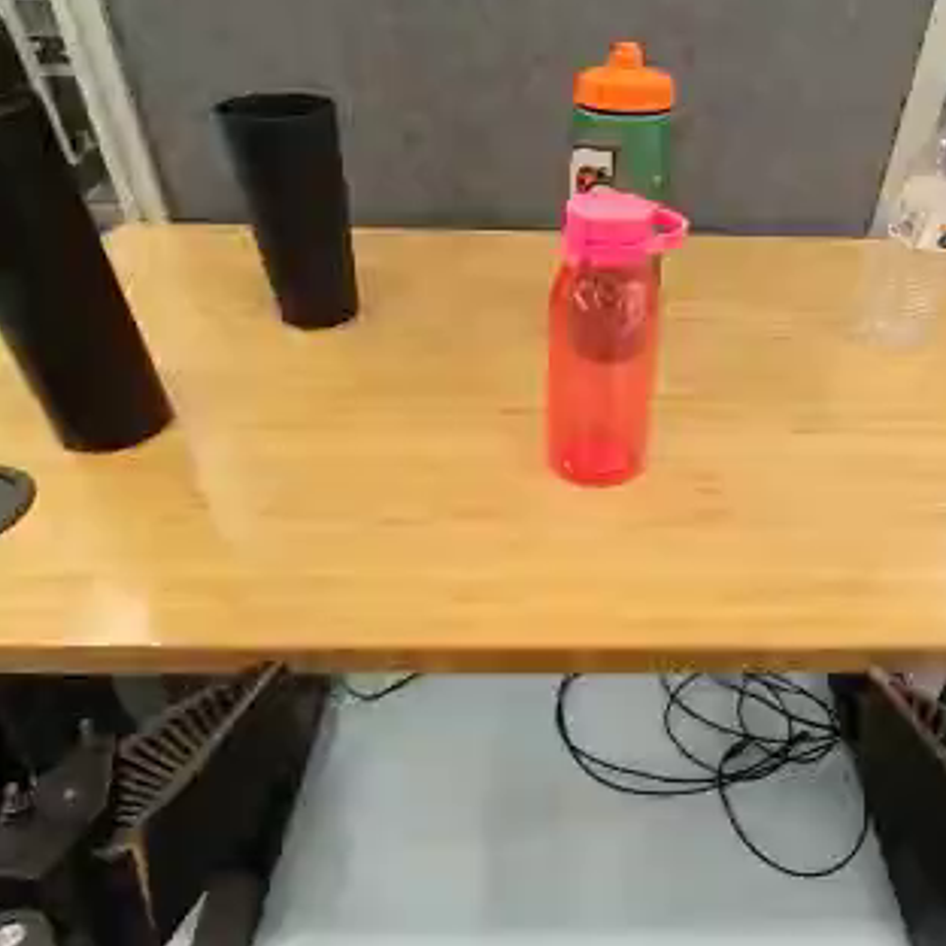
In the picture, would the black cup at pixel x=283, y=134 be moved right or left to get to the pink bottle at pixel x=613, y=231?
right
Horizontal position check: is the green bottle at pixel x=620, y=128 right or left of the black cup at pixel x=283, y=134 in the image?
right
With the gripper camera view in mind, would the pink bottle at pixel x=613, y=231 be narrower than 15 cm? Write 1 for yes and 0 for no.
1
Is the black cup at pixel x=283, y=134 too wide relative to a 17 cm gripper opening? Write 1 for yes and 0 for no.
0
